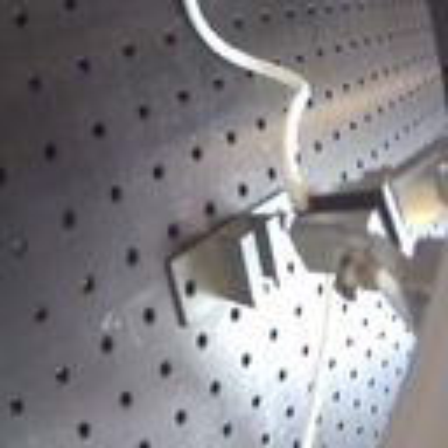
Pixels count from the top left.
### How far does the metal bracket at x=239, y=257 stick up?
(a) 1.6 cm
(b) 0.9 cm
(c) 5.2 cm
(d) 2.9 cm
(d)

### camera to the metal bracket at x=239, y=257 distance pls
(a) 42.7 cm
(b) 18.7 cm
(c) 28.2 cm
(b)

